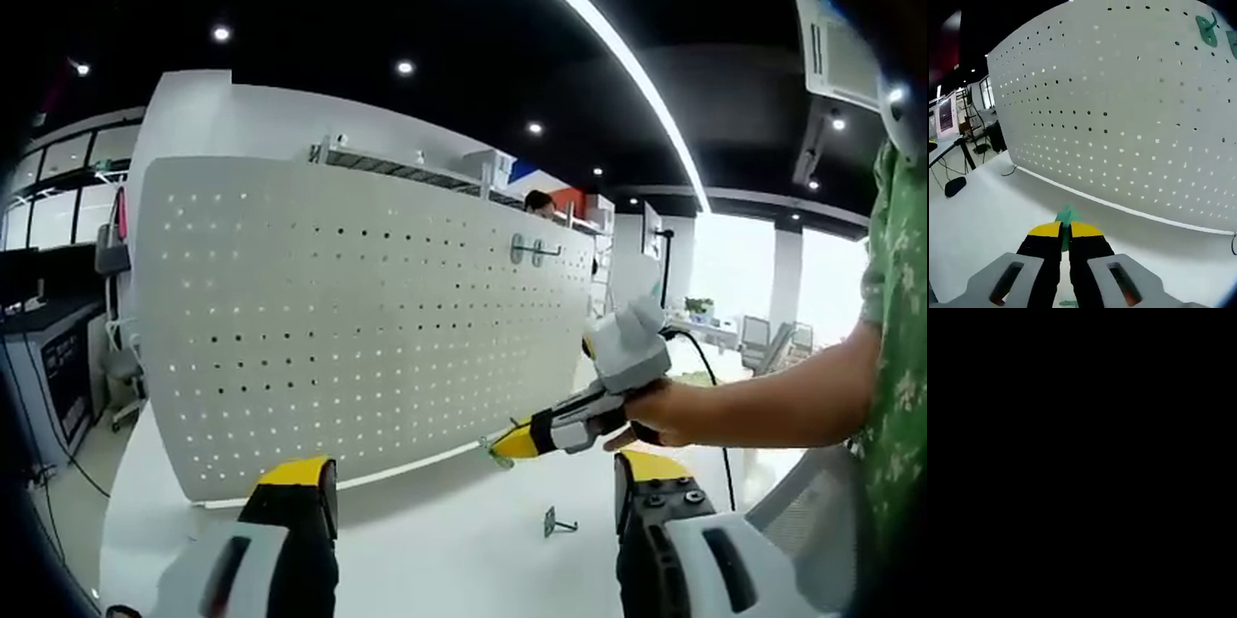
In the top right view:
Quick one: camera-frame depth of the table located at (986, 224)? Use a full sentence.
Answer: Seen from the camera, the table located at (986, 224) lies at a depth of 0.208 meters.
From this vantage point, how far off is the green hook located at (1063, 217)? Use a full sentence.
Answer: The green hook located at (1063, 217) sits 0.121 meters from the camera.
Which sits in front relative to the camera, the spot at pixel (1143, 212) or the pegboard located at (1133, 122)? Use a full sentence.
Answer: Measured from the camera, the closer of the spot at pixel (1143, 212) and the pegboard located at (1133, 122) is the pegboard located at (1133, 122).
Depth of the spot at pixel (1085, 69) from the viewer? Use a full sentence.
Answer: From where the picture was taken, the spot at pixel (1085, 69) is about 0.163 meters away.
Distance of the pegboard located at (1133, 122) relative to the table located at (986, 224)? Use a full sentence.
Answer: In the real scene, the table located at (986, 224) and the pegboard located at (1133, 122) are separated by 0.337 meters, point to point.
